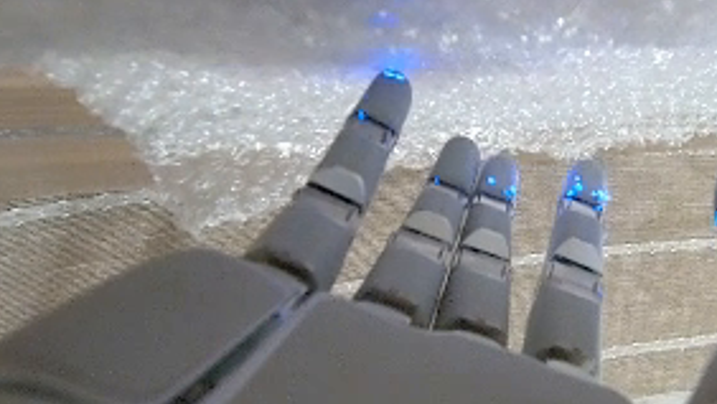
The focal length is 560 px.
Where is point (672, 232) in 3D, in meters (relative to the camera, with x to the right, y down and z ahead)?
(0.369, 0.034, 0.599)

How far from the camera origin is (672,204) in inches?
23.61

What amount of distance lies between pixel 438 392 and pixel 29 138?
11.58 inches

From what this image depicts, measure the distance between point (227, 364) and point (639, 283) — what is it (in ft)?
2.058

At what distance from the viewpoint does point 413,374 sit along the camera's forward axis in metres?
0.065

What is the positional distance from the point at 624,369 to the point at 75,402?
25.19 inches

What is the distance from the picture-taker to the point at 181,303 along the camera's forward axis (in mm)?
72

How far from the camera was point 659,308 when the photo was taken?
59.5 centimetres

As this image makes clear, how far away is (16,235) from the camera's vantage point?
55.9 cm

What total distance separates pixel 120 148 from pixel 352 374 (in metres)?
0.315

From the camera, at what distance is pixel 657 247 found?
0.597 m

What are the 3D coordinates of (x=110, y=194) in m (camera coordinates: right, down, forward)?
(-0.199, -0.006, 0.565)

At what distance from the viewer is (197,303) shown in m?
0.073

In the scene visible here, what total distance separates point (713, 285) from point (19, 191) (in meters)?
0.676

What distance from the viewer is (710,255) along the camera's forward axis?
0.601m

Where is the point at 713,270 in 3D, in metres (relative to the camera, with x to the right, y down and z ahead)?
(0.427, 0.079, 0.601)

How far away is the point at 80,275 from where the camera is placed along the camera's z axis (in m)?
0.562
